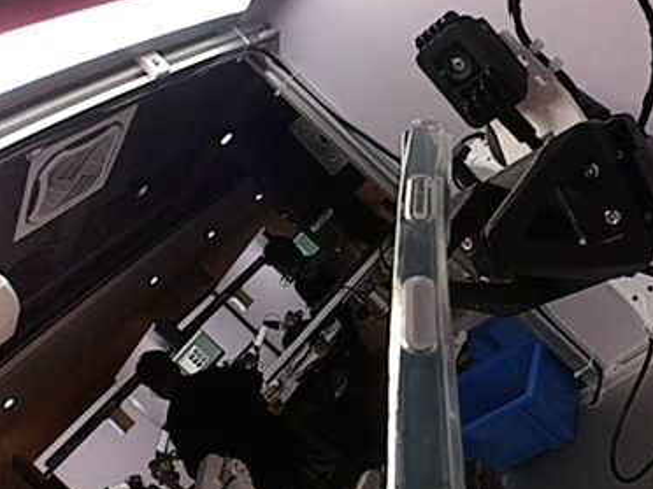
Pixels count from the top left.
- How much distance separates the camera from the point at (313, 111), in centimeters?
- The camera is 84.0 cm from the point at (313, 111).
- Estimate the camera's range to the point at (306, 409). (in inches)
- Close to 149.9 in.
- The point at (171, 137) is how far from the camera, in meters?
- I'd say 4.688 m.
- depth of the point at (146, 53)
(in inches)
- Roughly 24.7 in.
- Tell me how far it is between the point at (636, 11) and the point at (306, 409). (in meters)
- Somewhere around 3.521 m.
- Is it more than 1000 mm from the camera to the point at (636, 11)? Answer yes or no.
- no
